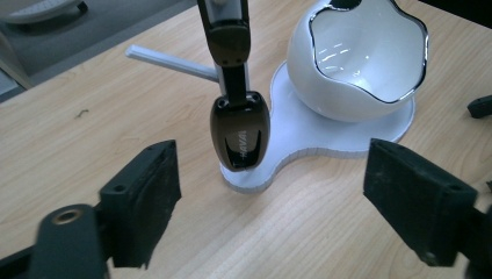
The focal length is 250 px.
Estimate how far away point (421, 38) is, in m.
0.243
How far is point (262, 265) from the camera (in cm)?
22.1
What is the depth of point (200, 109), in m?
0.318
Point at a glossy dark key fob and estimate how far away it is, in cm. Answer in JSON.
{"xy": [239, 124], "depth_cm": 16.5}
